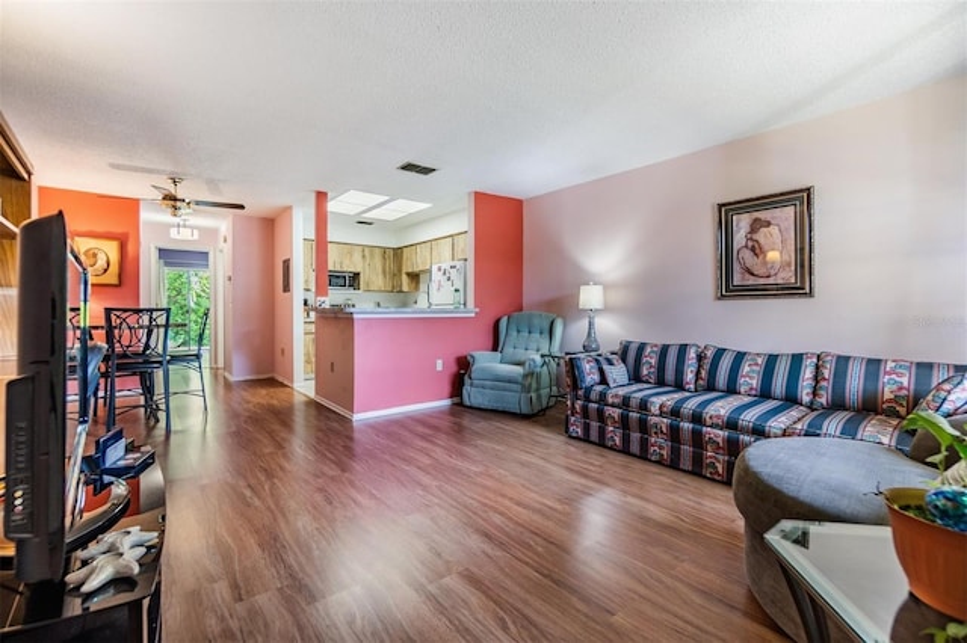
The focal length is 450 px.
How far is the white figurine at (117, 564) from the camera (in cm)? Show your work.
Opposite edges: (66, 576), (156, 544)
Physical size: about 18.7 cm
Size in the image = sqrt((156 - 66)^2 + (576 - 544)^2) = 96 px
Depth = focal length * physical size / size in the image = 450 * 18.7 / 96 = 87.7 cm
